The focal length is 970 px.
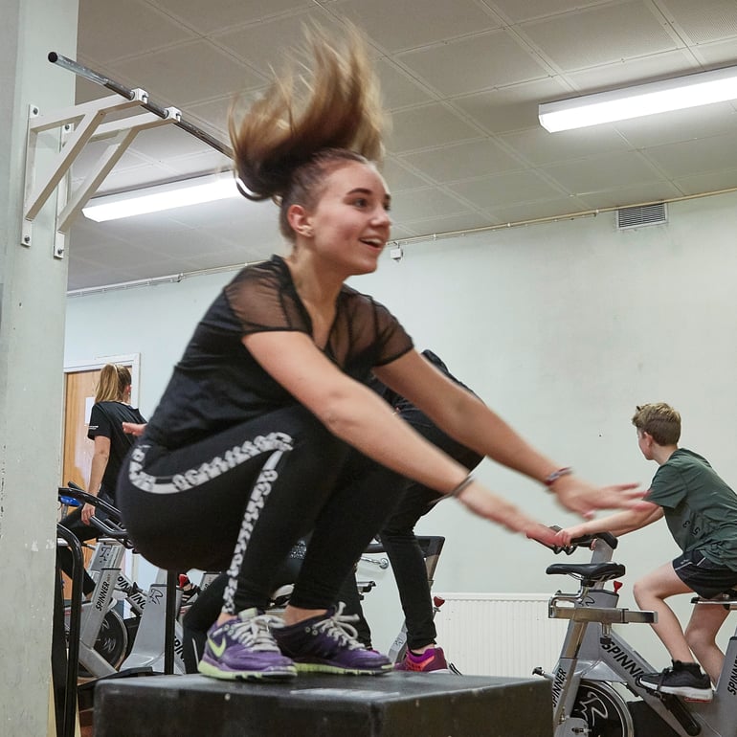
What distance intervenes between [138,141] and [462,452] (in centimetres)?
358

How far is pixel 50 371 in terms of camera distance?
10.2ft

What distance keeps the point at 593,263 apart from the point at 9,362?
4493 millimetres

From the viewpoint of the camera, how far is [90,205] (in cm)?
638

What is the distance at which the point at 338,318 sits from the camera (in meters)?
1.64

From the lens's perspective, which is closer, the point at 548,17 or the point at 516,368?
the point at 548,17

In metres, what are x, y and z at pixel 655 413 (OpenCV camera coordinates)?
(1.35, 0.21, 4.57)

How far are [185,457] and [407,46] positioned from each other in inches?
136

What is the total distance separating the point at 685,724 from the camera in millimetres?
4250

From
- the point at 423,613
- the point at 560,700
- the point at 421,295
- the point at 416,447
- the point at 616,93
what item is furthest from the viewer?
the point at 421,295

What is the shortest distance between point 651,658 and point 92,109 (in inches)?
182

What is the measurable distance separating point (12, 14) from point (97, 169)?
618 millimetres

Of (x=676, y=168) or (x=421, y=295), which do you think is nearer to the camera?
(x=676, y=168)

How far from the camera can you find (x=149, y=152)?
5664 millimetres

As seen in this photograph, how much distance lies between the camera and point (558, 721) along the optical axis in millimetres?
4148

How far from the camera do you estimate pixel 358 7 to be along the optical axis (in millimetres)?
4180

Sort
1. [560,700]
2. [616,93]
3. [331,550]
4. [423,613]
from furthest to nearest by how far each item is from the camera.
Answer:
[616,93]
[560,700]
[423,613]
[331,550]

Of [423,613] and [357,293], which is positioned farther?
[423,613]

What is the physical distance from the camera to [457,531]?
668 centimetres

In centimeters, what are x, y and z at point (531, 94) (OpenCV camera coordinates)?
(84, -141, 498)

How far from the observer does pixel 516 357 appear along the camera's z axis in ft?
22.0

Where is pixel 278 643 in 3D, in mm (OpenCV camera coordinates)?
(-150, 457, 1612)

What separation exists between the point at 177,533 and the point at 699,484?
3266 millimetres
